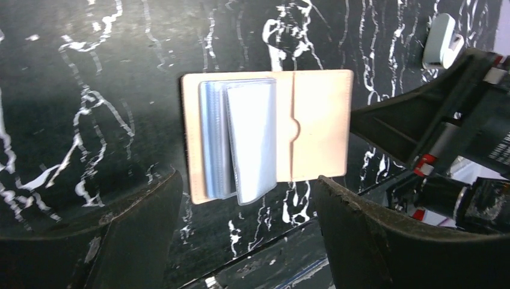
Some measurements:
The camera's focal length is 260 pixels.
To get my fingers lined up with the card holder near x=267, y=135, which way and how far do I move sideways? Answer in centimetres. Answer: right by 1.7
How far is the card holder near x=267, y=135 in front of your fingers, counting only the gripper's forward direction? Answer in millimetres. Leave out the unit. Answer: 67
